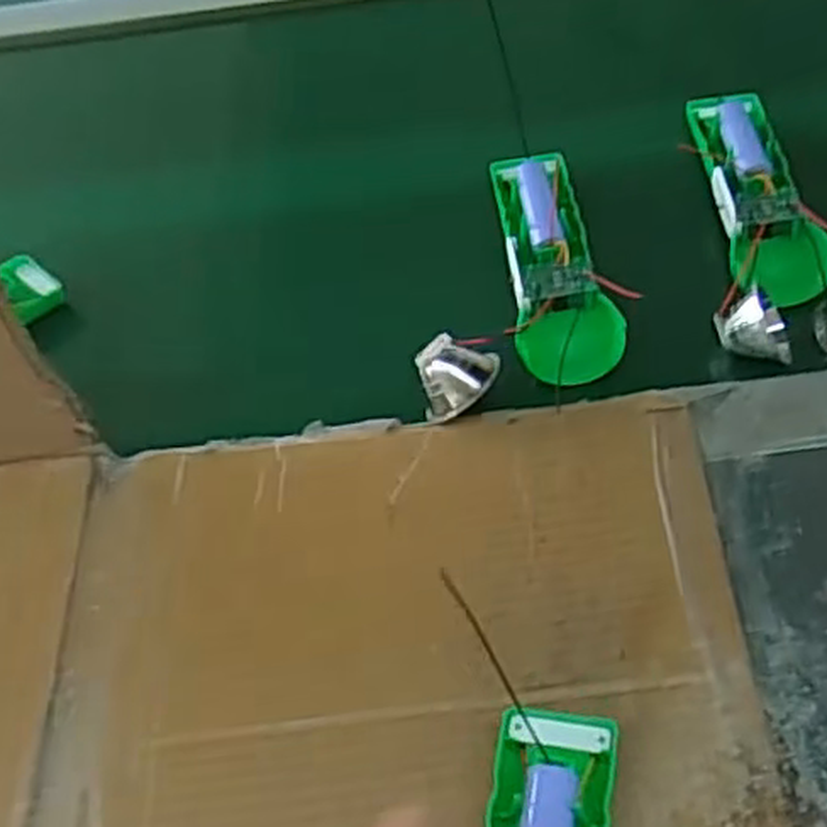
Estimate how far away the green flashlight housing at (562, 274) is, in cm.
49.5
